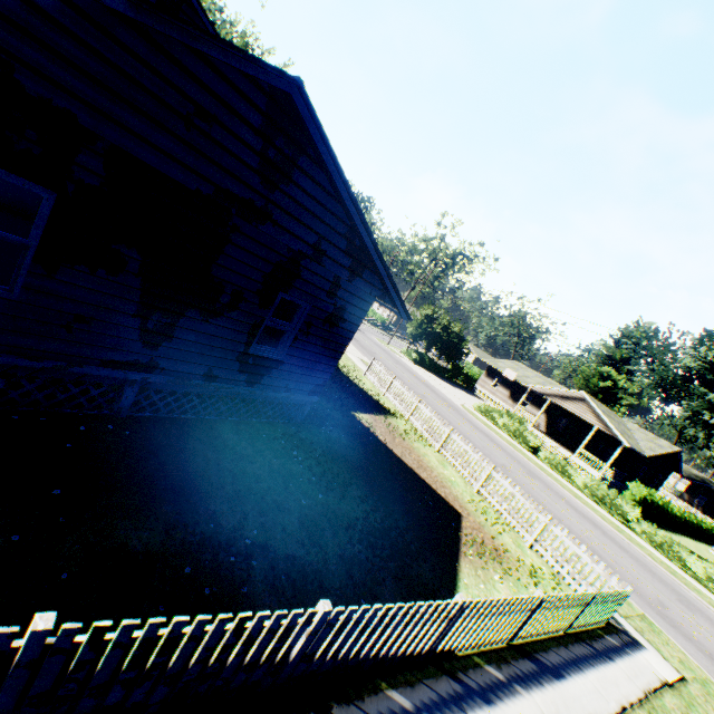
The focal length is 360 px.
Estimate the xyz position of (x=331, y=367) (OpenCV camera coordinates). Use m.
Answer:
(-0.74, 0.31, 10.52)

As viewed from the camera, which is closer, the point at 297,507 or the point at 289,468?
the point at 297,507

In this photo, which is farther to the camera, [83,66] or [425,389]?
[425,389]

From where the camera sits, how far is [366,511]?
8.45 metres

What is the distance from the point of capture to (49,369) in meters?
5.81

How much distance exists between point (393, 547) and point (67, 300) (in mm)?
7601

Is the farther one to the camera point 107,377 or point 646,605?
point 646,605

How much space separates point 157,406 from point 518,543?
37.3ft

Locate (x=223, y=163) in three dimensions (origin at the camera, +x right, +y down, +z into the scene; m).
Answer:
(-2.19, -3.18, 5.87)

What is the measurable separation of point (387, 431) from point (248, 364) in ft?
26.2

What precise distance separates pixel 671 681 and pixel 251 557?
1094 cm

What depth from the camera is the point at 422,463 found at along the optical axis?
44.2 feet

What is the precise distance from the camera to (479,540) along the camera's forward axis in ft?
33.7

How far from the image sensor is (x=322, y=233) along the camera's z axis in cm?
789

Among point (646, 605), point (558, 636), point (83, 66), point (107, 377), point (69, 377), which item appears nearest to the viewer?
point (83, 66)

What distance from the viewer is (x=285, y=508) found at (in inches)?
279

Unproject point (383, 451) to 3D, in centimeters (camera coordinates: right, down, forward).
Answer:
(91, 327, 1240)

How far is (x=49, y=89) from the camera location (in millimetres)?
4238

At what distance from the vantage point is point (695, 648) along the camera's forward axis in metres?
11.5

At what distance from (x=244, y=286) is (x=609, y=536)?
21951 mm

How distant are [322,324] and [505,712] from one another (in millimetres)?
8022

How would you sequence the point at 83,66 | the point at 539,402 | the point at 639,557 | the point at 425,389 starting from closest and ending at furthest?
the point at 83,66, the point at 639,557, the point at 425,389, the point at 539,402

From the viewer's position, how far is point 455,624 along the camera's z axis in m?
5.57
